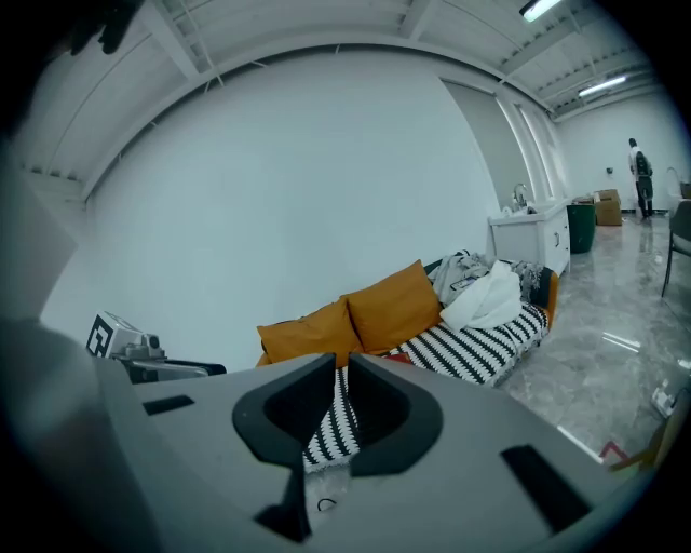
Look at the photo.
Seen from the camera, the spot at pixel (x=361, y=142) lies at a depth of 35.5 inches.
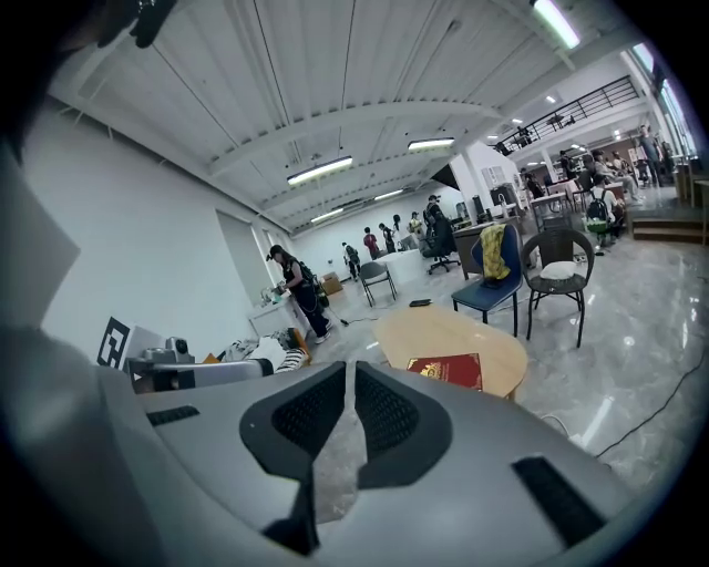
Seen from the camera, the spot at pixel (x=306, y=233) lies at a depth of 201.8 inches.
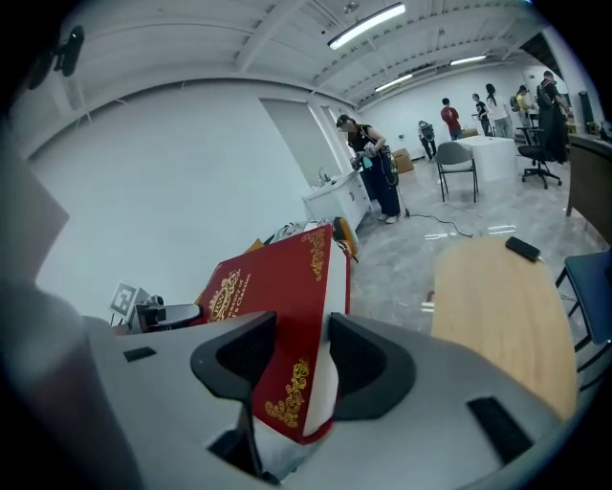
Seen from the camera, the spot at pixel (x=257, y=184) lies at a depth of 56.3 inches.
